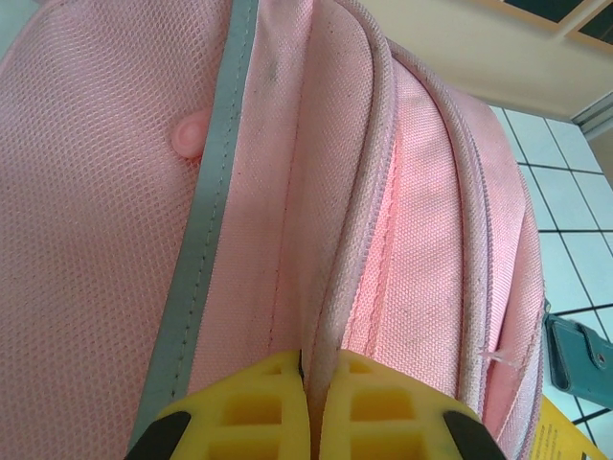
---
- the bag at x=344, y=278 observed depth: 8 cm
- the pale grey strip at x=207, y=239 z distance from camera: 11 cm
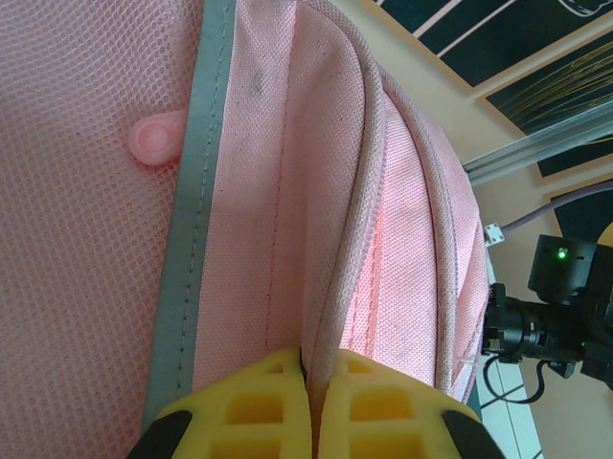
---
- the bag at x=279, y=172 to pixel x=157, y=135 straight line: 4 cm
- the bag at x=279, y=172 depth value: 12 cm
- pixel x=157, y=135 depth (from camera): 12 cm
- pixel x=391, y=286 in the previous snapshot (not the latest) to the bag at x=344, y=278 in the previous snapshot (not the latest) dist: 3 cm
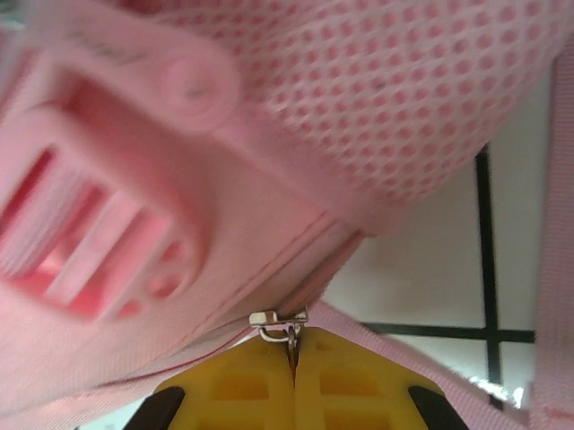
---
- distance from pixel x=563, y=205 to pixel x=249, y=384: 10 cm
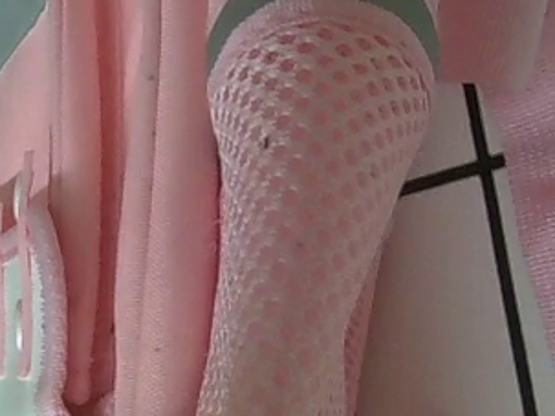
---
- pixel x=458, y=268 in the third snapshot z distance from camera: 11 cm
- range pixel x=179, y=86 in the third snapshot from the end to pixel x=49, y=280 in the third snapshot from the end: 7 cm
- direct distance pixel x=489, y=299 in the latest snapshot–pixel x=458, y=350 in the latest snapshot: 2 cm
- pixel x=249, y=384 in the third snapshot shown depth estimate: 7 cm
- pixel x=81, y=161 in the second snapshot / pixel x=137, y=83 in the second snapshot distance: 3 cm
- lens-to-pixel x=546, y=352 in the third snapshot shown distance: 10 cm
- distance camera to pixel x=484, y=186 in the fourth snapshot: 19 cm
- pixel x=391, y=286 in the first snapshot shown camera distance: 11 cm
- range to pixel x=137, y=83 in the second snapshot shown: 12 cm
